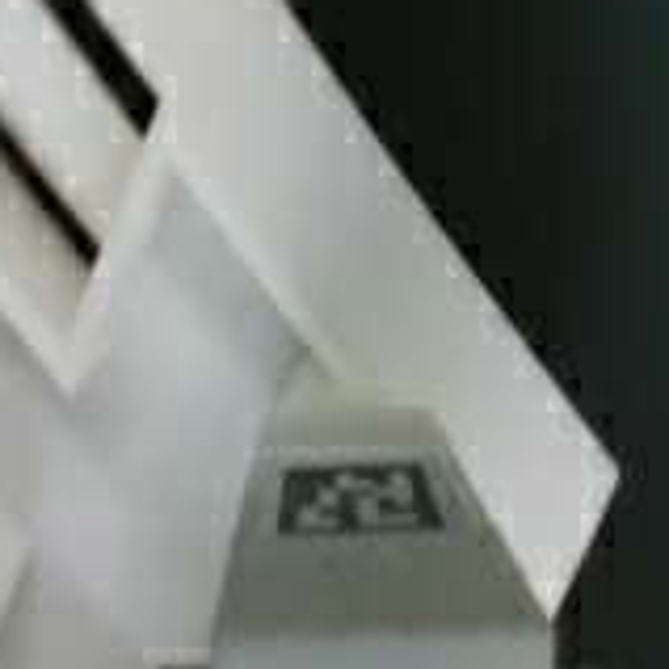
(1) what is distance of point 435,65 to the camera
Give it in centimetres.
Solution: 14.7 cm
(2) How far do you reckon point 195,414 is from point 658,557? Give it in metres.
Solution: 0.112 m
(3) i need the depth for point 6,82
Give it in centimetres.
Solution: 12.8 cm
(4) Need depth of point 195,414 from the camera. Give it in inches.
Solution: 6.0 in
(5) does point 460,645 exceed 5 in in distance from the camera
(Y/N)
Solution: N
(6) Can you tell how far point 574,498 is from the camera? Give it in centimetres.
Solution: 12.8 cm
